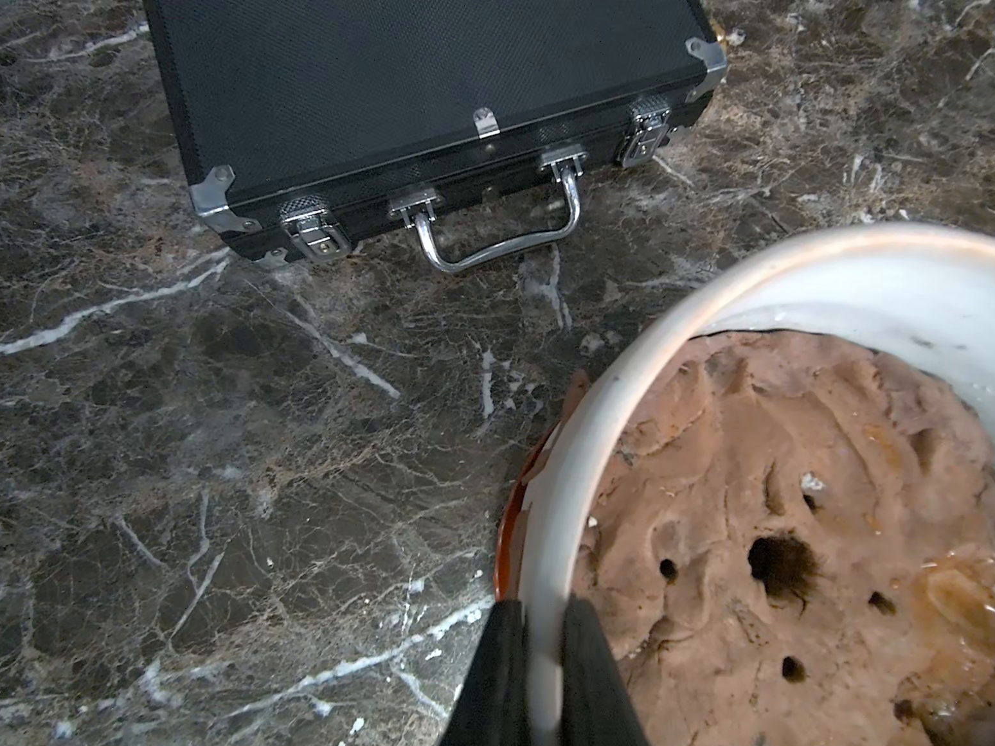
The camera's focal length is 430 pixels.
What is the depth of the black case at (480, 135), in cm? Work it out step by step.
Real size ~ 26.5 cm
Endpoints: (177, 135), (666, 135)
Size in the image = 666 - 177 = 489 px
Distance from the camera = focal length * real size / size in the image = 430 * 26.5 / 489 = 23.3 cm
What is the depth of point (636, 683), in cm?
12.0
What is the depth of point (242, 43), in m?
0.23
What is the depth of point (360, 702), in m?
0.23
